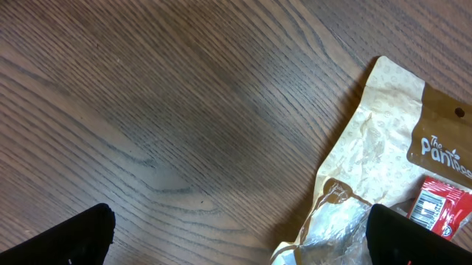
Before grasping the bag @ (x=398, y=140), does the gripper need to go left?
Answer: no
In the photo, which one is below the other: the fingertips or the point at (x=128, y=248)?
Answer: the point at (x=128, y=248)
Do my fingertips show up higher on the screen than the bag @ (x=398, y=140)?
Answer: no
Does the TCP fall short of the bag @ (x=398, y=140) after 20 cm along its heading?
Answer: no
